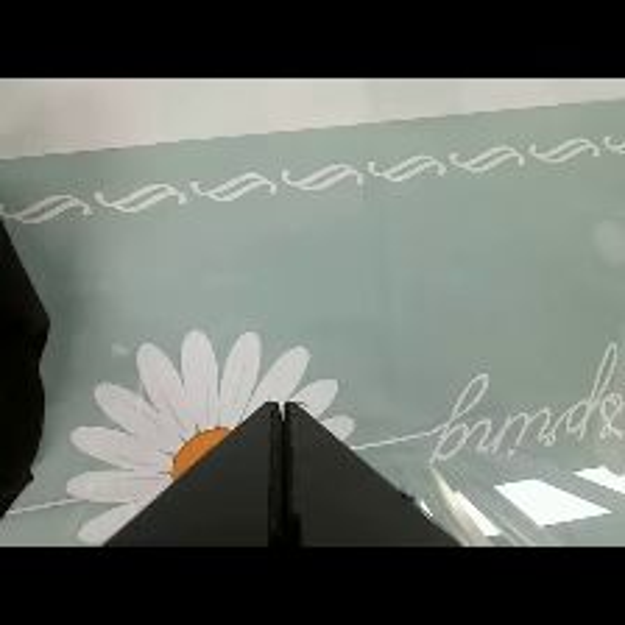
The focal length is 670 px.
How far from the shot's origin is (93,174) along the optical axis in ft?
0.80

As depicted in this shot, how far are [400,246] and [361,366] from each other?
0.173 ft

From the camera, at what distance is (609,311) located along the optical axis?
30.3 centimetres

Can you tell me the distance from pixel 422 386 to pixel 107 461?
0.443 feet

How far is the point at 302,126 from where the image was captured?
25.8 centimetres

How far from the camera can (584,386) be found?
12.14 inches

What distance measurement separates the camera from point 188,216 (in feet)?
0.84

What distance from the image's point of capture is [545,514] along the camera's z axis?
0.32 meters

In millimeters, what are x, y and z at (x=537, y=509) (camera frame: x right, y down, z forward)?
(116, 88, 316)

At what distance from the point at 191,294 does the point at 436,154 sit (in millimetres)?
114

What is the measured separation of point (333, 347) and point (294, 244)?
0.05 meters

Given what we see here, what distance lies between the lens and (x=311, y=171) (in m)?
0.26

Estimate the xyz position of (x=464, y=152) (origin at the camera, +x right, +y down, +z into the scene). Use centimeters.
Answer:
(7.1, -7.0, 27.4)

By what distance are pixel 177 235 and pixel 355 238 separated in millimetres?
71

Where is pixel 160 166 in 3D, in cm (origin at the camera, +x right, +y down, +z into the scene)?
(-4.9, -5.9, 24.9)

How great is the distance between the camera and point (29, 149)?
238 millimetres

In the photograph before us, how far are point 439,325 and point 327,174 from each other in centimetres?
8.0

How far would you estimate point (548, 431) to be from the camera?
30.9 centimetres
